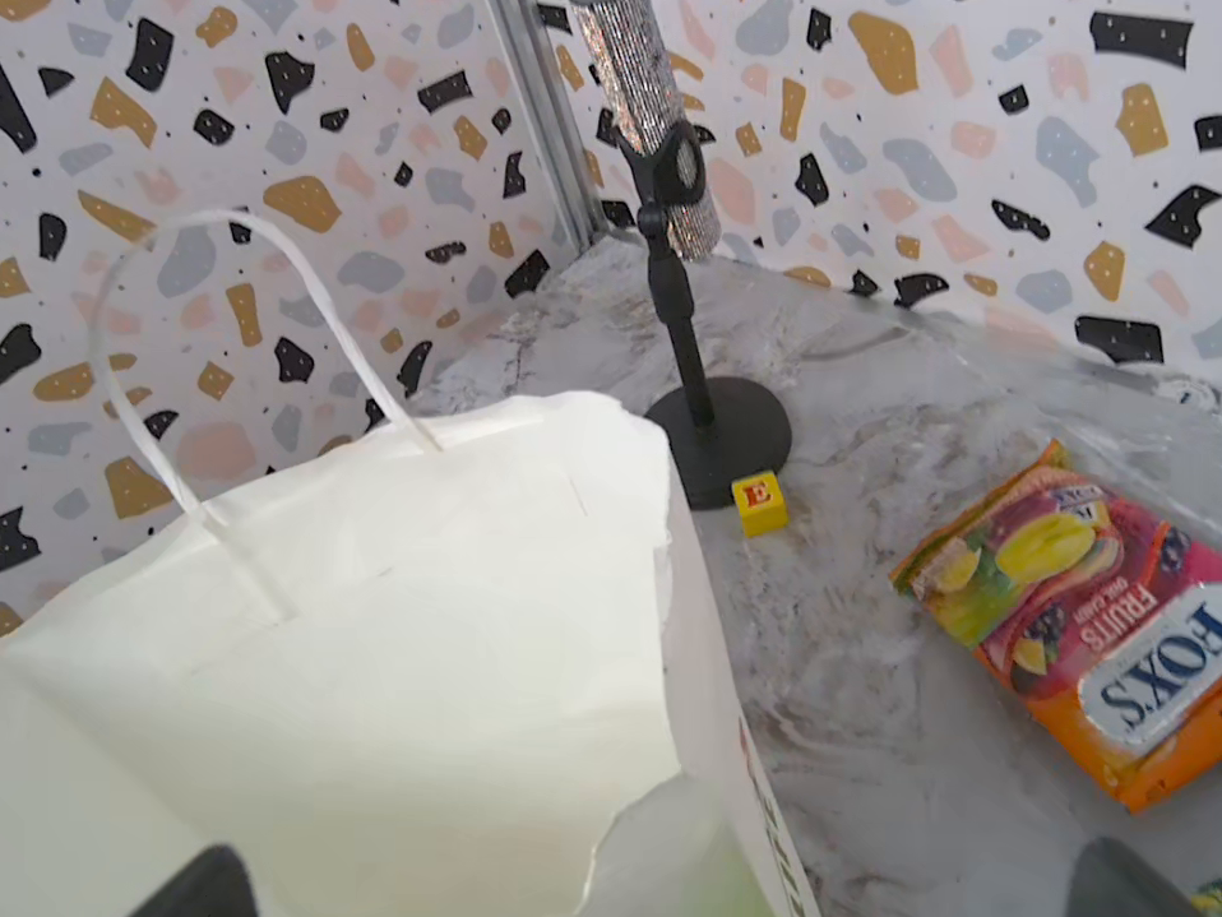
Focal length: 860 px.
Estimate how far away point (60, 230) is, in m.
0.603
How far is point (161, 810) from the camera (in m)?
0.283
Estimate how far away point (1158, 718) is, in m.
0.385
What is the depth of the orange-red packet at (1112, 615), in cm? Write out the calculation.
Real size ≈ 12.1 cm
Edges: (1027, 705), (1190, 536)
Size in pixels = √((1190 − 1027)² + (705 − 536)²) = 235 px
Depth = focal length × real size / size in pixels = 860 × 12.1 / 235 = 44.3 cm
